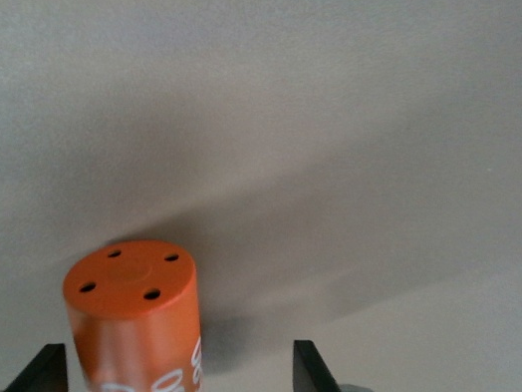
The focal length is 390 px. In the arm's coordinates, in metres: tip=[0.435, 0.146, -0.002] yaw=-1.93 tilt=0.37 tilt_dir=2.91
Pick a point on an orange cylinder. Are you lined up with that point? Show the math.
Orange cylinder: at (138, 331)
Spot straight below the gripper: (182, 351)
Offset right in the picture ~ -0.012 m
Offset up in the picture ~ 0.043 m
Picture right, in the arm's axes = (cos(yaw), sin(yaw)) = (cos(-1.93), sin(-1.93)) = (-0.352, -0.936)
Picture up, in the arm's axes = (-sin(yaw), cos(yaw)) = (0.936, -0.352)
Move = offset right * picture right + offset up * picture up = -0.012 * (-0.352, -0.936) + 0.043 * (0.936, -0.352) = (0.044, -0.004) m
New position = tip + move = (0.435, 0.146) + (0.044, -0.004) = (0.479, 0.142) m
Distance to move = sqrt(0.044**2 + (-0.004)**2) = 0.044 m
Lined up (within 0.02 m)? 0.044 >= 0.02, so no
